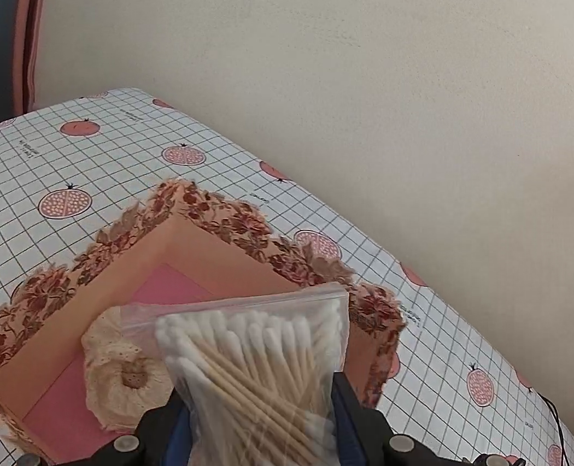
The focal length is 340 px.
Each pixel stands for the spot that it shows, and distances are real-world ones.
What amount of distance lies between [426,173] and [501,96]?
0.617 ft

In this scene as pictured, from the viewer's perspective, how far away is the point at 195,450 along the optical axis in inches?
3.38

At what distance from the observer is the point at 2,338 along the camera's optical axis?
0.136 metres

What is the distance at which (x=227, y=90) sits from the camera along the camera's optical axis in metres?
0.649

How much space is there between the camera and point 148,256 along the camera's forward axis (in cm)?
30.0

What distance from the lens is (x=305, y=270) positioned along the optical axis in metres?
0.284

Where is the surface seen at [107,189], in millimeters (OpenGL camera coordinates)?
(-235, 66, -402)

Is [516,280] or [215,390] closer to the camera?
[215,390]

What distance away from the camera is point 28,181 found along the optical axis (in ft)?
1.182

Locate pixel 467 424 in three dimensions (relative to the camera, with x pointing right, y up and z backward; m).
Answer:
(0.246, -0.235, -0.342)

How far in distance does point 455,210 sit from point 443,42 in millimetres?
275

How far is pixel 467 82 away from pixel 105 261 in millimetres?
526

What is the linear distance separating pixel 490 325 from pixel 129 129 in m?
0.746

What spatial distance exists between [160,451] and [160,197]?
22.7 centimetres

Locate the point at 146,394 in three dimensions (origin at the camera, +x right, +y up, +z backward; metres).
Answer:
(-0.105, -0.118, -0.214)

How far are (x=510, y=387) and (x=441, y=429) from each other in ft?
0.716

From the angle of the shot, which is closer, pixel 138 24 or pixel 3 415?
pixel 3 415

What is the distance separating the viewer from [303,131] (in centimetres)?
60.5

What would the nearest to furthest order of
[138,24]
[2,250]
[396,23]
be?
[2,250] < [396,23] < [138,24]

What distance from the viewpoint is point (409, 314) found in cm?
44.6

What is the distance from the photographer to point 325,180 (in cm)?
61.8

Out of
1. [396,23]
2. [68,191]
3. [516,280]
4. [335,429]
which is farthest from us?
[516,280]

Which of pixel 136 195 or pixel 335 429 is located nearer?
pixel 335 429
